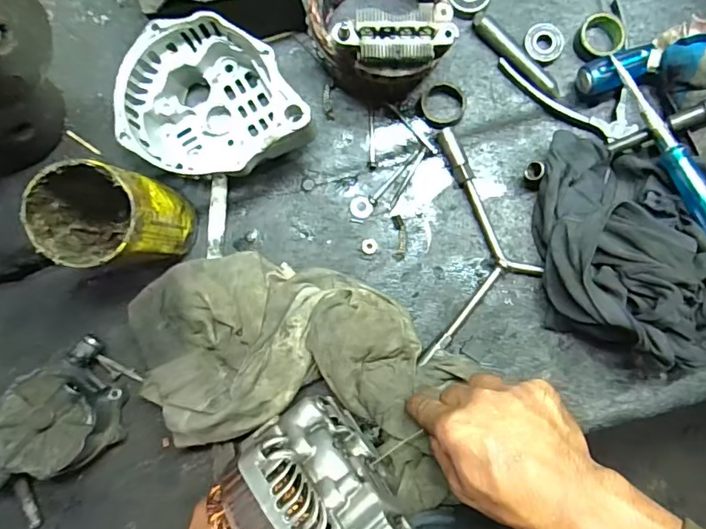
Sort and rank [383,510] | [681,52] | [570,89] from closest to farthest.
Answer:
[383,510] → [681,52] → [570,89]

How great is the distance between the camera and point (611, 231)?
0.372m

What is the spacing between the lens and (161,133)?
0.456 m

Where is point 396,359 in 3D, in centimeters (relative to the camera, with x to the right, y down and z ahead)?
(3.9, 8.0, 41.9)

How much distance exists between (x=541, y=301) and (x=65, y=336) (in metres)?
0.433

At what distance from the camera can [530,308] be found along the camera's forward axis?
1.433 feet

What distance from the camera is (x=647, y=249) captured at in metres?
0.350

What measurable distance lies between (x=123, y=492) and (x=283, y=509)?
0.729 feet

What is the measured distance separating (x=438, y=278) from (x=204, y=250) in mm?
216

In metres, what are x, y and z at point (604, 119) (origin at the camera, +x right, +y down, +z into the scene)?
(0.235, -0.135, 0.442)

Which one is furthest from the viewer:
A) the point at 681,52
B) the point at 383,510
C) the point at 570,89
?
the point at 570,89

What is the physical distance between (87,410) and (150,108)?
0.255m

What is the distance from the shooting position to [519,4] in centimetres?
45.2

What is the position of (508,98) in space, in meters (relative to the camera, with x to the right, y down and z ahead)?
(0.145, -0.153, 0.447)

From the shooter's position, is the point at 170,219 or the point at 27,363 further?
the point at 27,363

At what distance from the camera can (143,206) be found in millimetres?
372

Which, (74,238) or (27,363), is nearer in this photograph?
(74,238)

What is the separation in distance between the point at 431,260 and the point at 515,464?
204 mm

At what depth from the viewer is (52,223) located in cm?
39.0

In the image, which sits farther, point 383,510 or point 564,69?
point 564,69

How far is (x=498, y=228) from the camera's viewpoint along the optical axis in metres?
0.446

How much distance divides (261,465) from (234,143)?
26.6 centimetres

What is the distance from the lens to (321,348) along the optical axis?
40.6 cm
